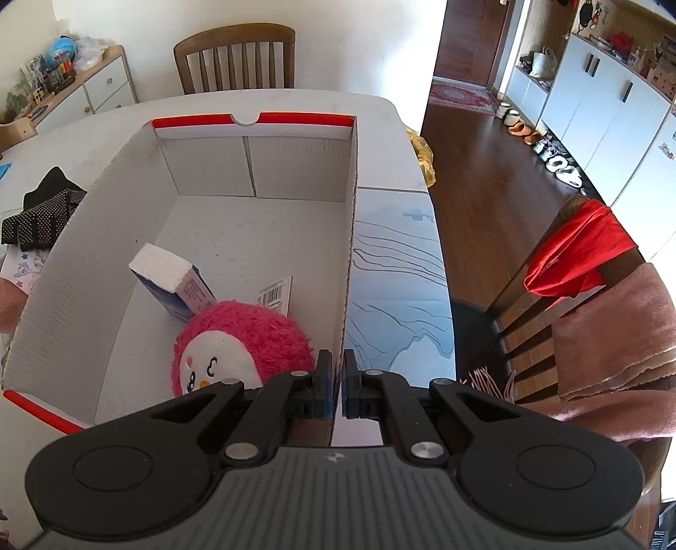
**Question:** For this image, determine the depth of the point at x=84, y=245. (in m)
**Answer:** 0.191 metres

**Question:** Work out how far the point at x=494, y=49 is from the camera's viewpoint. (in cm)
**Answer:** 203.0 centimetres

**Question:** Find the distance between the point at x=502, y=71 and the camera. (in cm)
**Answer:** 210.4 centimetres

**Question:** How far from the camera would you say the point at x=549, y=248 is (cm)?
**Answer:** 41.6 centimetres

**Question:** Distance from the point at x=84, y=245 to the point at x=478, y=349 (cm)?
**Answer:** 66.3 centimetres

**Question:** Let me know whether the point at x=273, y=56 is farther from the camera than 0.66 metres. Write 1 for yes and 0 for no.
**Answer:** 1

